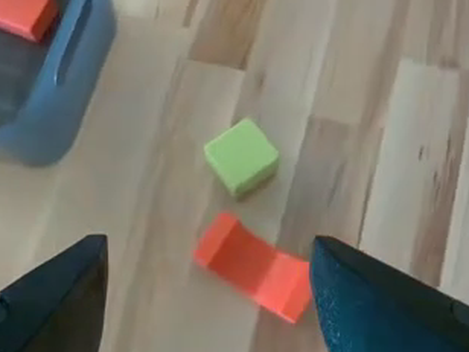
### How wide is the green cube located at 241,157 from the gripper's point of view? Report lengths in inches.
Around 1.3 inches, I'd say.

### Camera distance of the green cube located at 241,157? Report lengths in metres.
Somewhere near 0.266 metres.

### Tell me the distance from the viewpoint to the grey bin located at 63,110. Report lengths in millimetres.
Looks like 274 millimetres.

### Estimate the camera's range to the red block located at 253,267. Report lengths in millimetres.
The camera is 263 millimetres from the red block located at 253,267.

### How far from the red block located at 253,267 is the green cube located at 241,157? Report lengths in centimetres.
Straight line: 5.9 centimetres.

